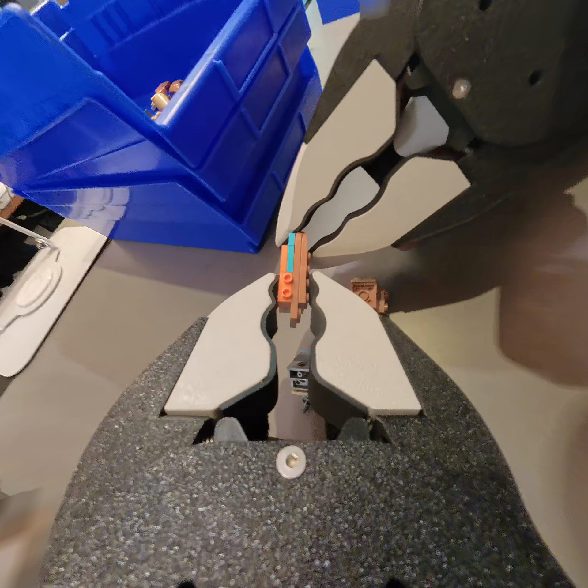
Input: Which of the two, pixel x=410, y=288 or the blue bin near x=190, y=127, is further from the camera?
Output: pixel x=410, y=288
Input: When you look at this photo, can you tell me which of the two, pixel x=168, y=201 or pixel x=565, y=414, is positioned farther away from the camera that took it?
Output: pixel x=168, y=201
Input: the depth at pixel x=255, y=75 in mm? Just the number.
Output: 176
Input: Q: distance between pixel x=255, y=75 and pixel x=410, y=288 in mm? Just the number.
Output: 188
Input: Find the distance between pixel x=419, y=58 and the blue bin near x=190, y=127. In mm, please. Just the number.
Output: 115
